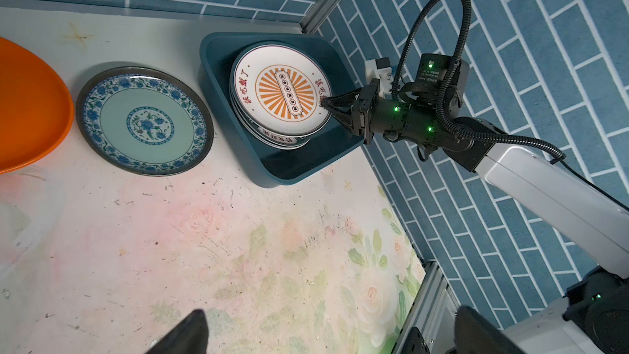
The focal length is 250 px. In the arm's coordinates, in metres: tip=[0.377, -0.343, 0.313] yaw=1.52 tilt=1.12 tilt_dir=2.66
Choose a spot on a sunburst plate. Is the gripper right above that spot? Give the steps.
Sunburst plate: at (284, 95)
Spot straight below the gripper: (157, 321)
Error right in the picture ≈ 0.096 m
Error up in the picture ≈ 0.340 m
Picture right, in the arm's axes = (cos(yaw), sin(yaw)) = (cos(1.52), sin(1.52)) = (0.051, 0.999)
Picture up, in the arm's axes = (-sin(yaw), cos(yaw)) = (-0.999, 0.051)
Move = error right * picture right + error up * picture up = 0.096 * (0.051, 0.999) + 0.340 * (-0.999, 0.051) = (-0.335, 0.113) m
Target = tip + move = (0.377, -0.343) + (-0.335, 0.113) = (0.042, -0.230) m
Distance to move = sqrt((-0.335)^2 + 0.113^2) = 0.354 m
Lined up (within 0.02 m)? 0.354 >= 0.02, so no
